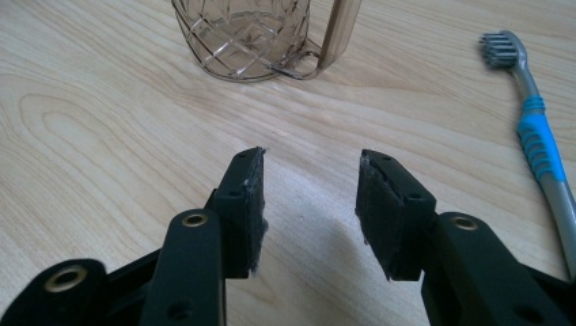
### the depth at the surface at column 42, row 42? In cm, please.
approximately 18.6 cm

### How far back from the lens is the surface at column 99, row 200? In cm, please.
approximately 12.8 cm

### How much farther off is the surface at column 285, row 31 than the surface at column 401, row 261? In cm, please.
approximately 6.9 cm

